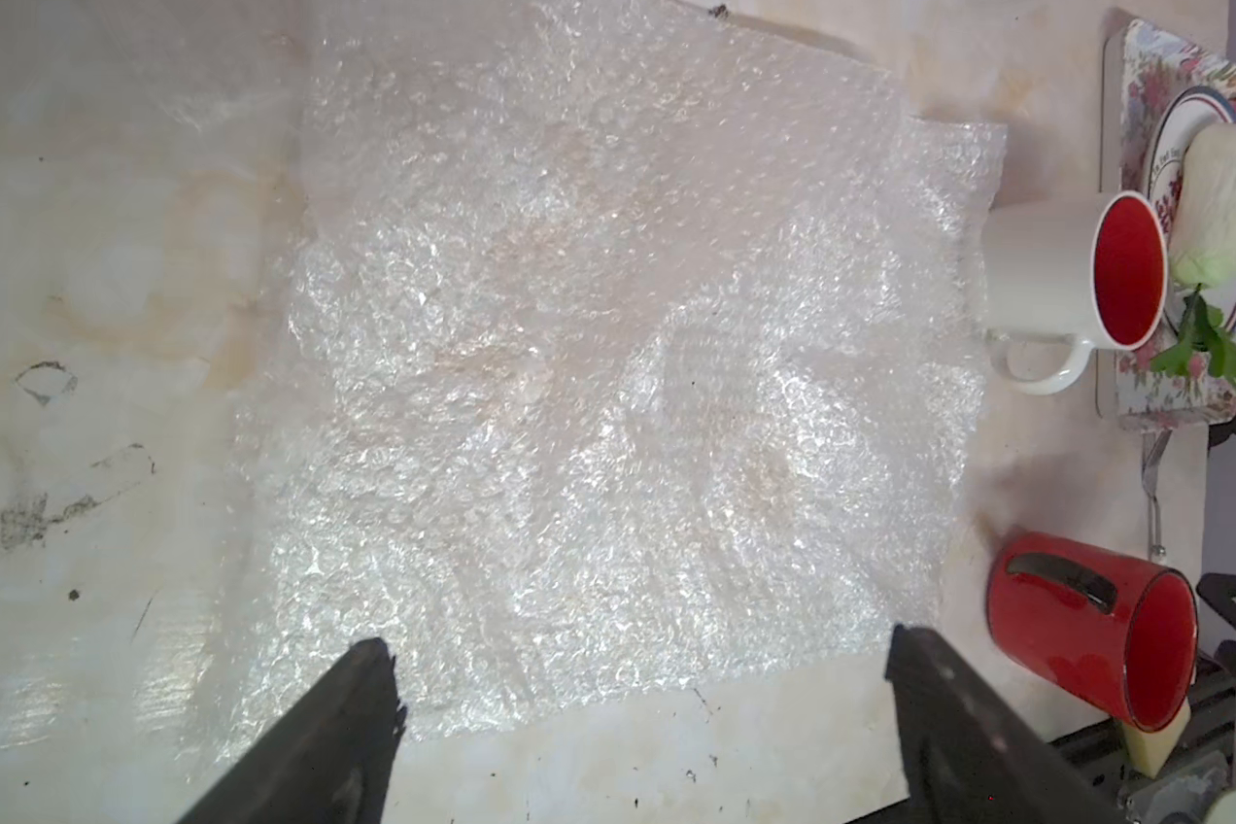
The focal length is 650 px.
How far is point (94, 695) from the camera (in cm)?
21.2
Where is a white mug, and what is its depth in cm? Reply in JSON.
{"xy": [1073, 254], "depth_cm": 35.4}
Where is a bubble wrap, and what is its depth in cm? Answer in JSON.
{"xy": [613, 408], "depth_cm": 29.7}
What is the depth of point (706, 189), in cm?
32.1
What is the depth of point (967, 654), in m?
0.42
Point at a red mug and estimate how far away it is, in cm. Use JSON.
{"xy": [1092, 618], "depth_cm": 37.9}
